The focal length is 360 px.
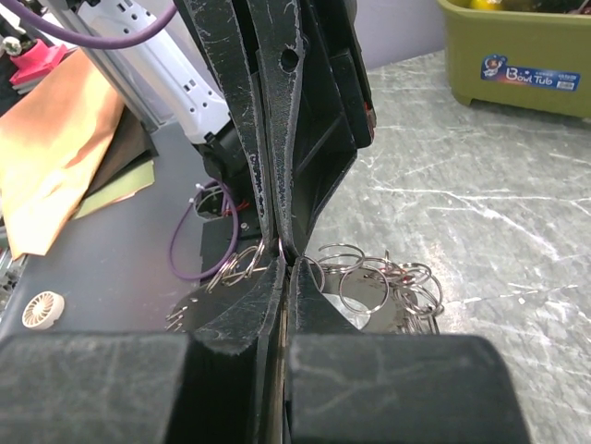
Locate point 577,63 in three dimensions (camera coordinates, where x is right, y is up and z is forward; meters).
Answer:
(0.336, 0.191, 0.439)

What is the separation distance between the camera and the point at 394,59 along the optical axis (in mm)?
754

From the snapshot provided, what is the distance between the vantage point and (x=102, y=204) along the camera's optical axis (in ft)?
2.34

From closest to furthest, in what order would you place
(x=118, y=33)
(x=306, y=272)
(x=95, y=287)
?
(x=306, y=272)
(x=118, y=33)
(x=95, y=287)

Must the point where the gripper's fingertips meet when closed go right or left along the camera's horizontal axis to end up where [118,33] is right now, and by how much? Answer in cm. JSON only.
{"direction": "left", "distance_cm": 20.0}

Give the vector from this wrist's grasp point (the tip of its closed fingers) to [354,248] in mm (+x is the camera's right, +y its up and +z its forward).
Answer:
(77, -20, 354)

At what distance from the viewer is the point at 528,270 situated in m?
0.42

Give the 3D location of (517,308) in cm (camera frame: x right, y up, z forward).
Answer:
(24.1, -9.9, 40.3)

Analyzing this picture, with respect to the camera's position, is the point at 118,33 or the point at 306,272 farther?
the point at 118,33

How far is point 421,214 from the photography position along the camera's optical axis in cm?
50.6

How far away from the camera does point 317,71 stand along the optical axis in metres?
0.17

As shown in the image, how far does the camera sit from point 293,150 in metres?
0.15

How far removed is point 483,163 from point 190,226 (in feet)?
1.54

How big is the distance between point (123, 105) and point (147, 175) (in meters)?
0.27

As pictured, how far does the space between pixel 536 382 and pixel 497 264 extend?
0.13 metres

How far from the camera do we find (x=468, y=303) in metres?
0.42

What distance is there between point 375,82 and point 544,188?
0.36m

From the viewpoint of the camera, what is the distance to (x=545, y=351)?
0.37 metres

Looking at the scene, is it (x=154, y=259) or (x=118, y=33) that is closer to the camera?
(x=118, y=33)

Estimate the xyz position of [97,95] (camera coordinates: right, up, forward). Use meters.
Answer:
(-0.475, 0.288, 0.834)

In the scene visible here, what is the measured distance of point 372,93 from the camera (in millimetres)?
685

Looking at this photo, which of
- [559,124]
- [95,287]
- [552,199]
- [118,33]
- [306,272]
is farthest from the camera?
[95,287]

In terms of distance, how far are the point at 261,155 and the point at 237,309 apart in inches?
3.01

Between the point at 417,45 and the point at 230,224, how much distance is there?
20.60 inches

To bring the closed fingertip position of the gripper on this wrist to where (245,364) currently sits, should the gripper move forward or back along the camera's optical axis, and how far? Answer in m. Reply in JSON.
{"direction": "back", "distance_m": 0.104}

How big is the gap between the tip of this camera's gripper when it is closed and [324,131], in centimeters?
6.9

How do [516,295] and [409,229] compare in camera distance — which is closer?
[516,295]
